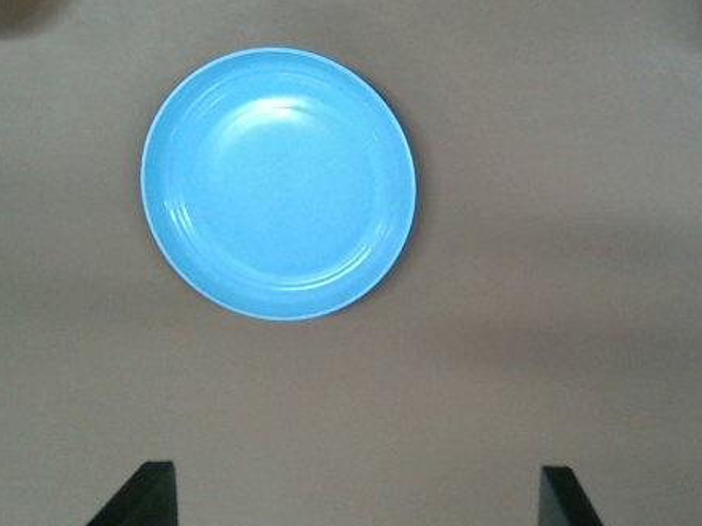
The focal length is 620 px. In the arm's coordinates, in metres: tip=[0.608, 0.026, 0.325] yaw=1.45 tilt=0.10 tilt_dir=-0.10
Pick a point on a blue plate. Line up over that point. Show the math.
Blue plate: pixel (278, 166)
Spot straight below the gripper: (384, 248)
Offset right in the picture ~ -0.078 m
Offset up in the picture ~ 0.062 m
Picture right, in the arm's axes = (cos(yaw), sin(yaw)) = (cos(1.45), sin(1.45)) = (0.121, 0.993)
Picture up, in the arm's axes = (-sin(yaw), cos(yaw)) = (-0.993, 0.121)
Move = offset right * picture right + offset up * picture up = -0.078 * (0.121, 0.993) + 0.062 * (-0.993, 0.121) = (-0.071, -0.070) m
Target = tip + move = (0.608, 0.026) + (-0.071, -0.070) = (0.537, -0.044) m
Length of the move = sqrt((-0.071)**2 + (-0.070)**2) = 0.100 m
Lined up before the move (within 0.02 m)? 0.100 >= 0.02, so no
